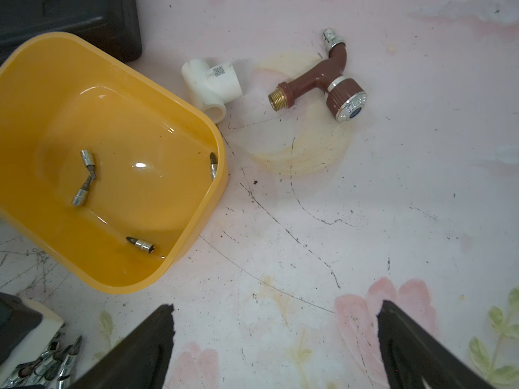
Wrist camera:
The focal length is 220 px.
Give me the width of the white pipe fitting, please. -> 5.6 centimeters
